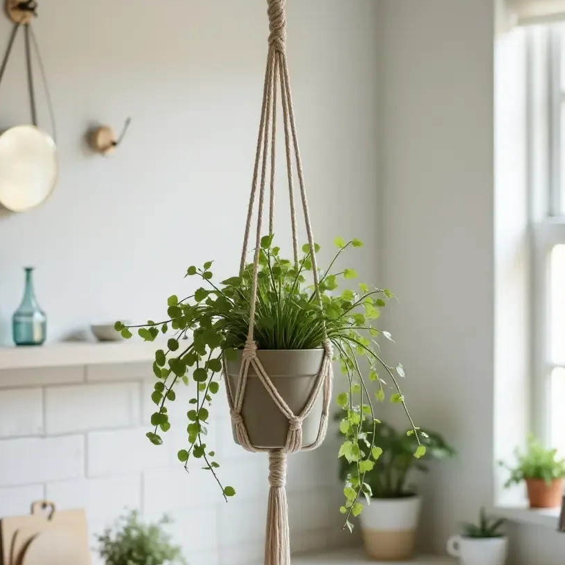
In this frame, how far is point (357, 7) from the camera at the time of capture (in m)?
3.38

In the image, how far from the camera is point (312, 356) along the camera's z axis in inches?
65.6

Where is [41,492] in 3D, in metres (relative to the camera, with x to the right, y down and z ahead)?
(-0.57, 0.49, 2.73)

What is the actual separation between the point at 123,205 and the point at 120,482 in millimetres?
683

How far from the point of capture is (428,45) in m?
3.28

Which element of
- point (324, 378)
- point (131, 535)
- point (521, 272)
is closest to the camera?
point (324, 378)

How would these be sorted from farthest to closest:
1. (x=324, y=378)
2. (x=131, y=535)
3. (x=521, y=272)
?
(x=521, y=272) > (x=131, y=535) > (x=324, y=378)

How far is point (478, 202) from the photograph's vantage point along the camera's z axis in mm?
3137

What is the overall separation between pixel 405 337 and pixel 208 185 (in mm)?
753

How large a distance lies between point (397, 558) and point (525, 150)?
1.16 meters

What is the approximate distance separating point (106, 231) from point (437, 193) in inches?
38.1

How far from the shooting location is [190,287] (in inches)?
118

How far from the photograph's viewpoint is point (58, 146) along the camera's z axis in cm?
276

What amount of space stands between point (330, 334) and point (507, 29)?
1.64 metres

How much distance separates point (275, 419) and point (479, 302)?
62.6 inches

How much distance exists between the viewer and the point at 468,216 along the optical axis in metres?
3.17

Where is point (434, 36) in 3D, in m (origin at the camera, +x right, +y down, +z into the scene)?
(0.43, -0.69, 3.26)

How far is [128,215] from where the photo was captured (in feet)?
9.46

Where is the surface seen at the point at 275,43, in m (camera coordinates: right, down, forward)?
(-0.01, -0.35, 1.70)

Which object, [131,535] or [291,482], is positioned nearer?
[131,535]

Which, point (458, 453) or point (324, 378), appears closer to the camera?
point (324, 378)

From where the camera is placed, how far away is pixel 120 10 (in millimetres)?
2868

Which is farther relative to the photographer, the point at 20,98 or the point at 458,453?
the point at 458,453
